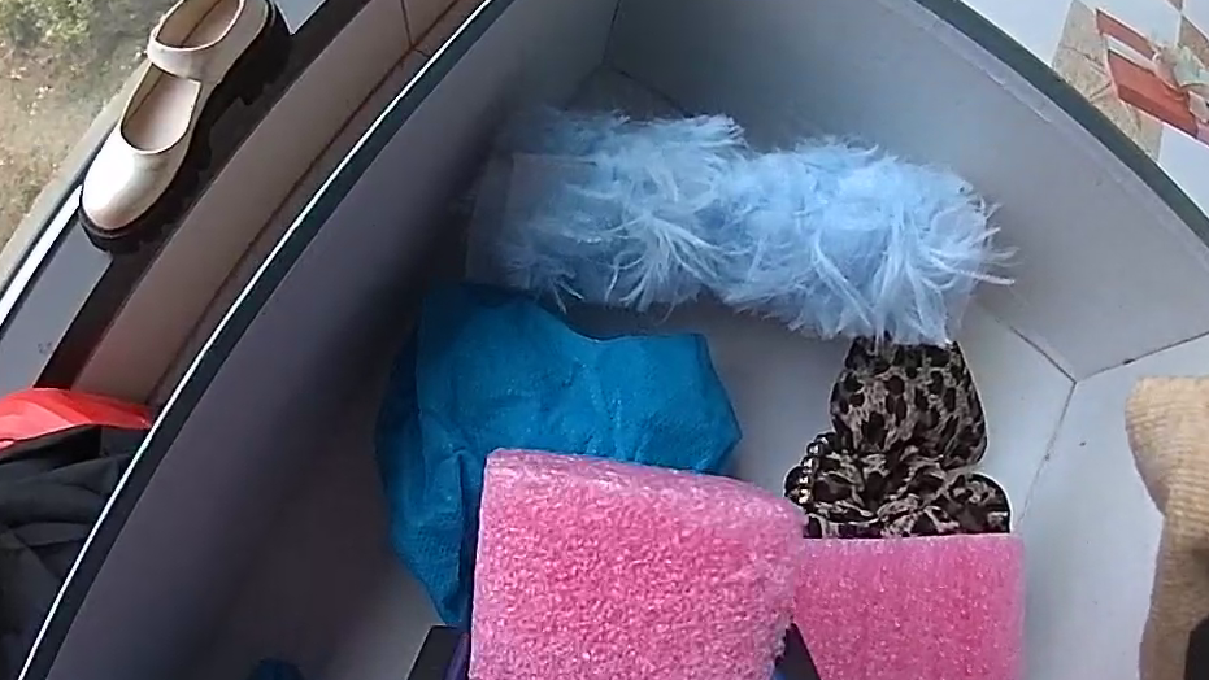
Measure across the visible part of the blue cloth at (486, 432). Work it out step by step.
Physical size ≈ 7.0 cm
Opposite edges: (386, 493), (650, 335)
Size in the image = √((650 - 386)² + (493 - 335)²) = 308 px
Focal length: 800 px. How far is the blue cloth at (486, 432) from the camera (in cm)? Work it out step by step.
Depth = focal length × physical size / size in the image = 800 × 7.0 / 308 = 18.2 cm
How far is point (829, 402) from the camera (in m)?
0.215
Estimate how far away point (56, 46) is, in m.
1.273
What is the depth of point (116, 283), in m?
0.568
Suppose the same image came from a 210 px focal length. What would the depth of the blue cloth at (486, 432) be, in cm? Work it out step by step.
Depth = focal length × physical size / size in the image = 210 × 7.0 / 308 = 4.8 cm
